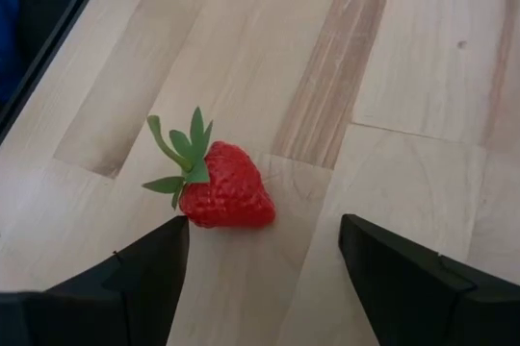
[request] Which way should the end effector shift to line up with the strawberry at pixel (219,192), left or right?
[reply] left
